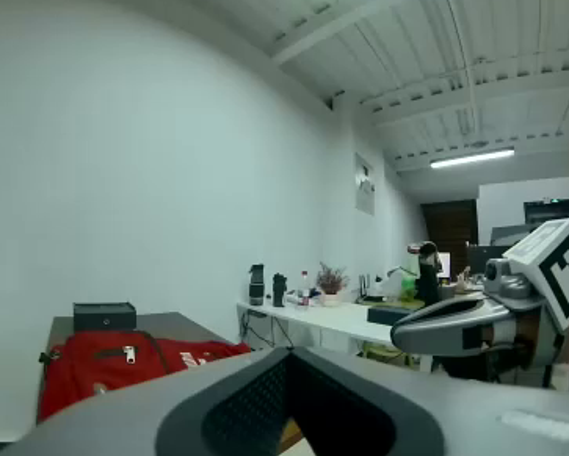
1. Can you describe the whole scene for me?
This is an indoor workspace with plain white walls and a white beamed ceiling. A red fabric item and a dark box rest on a grey surface at the left, while a white table further back holds bottles, a plant and assorted clutter. Grey and white equipment stands at the right, and dark gripper parts show at the bottom.
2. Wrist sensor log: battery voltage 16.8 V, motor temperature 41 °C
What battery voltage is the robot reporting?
The battery voltage is 16.8 V.
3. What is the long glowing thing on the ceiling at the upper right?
A tube light
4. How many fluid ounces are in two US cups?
16 fluid ounces
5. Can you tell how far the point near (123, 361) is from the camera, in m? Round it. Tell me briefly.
Approximately 0.3 m.
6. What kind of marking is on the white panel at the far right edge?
Bold black shapes
